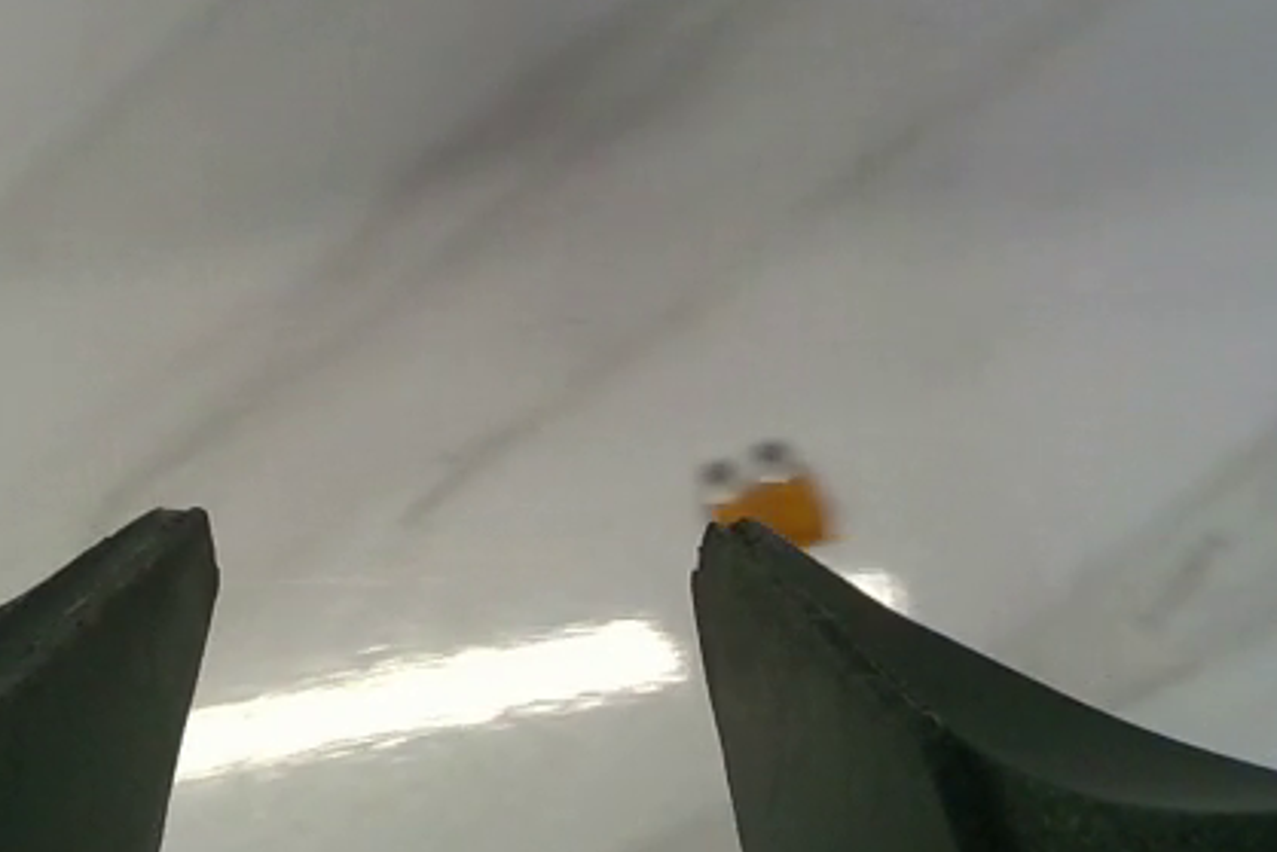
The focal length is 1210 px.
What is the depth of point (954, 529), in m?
0.21
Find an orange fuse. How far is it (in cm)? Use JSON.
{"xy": [777, 493], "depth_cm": 20.8}
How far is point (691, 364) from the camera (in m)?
0.20
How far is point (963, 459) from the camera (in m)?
0.20
